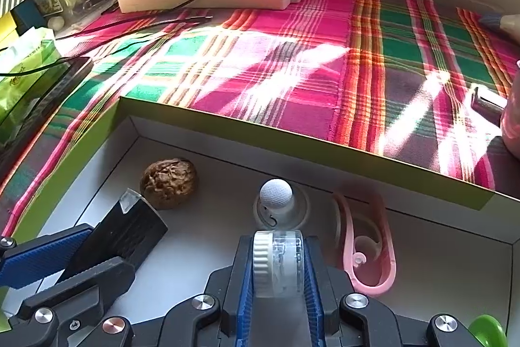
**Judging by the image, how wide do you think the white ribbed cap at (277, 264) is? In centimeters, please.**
1.8 centimeters

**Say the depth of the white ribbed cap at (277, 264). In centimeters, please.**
10.1 centimeters

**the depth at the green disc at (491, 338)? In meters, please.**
0.077 meters

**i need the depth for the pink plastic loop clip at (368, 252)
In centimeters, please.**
11.6 centimeters

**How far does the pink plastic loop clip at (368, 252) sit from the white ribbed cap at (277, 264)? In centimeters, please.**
4.1 centimeters

